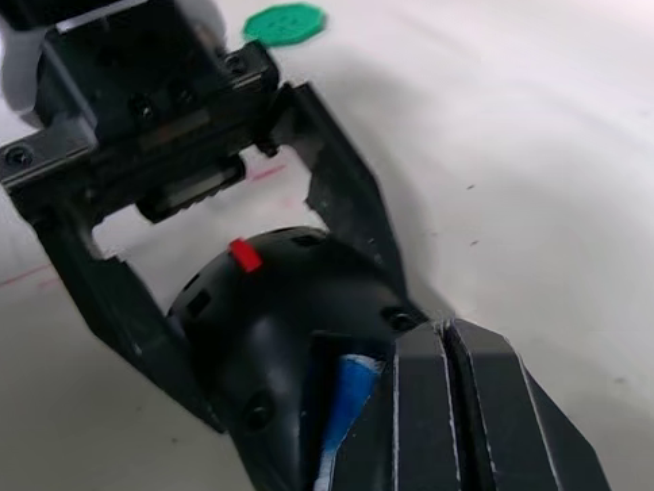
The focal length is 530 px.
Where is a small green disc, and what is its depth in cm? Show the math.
Position in the image: (289, 25)
Endpoints: (243, 29), (325, 20)
Apparent span = √((325 - 243)² + (29 - 20)²) = 82 px
Actual span ≈ 4.7 cm
Distance from the camera = focal length · actual span / apparent span = 530 · 4.7 / 82 = 30.4 cm
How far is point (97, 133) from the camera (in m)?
0.13
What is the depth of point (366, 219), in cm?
15.5
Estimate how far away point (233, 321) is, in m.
0.14
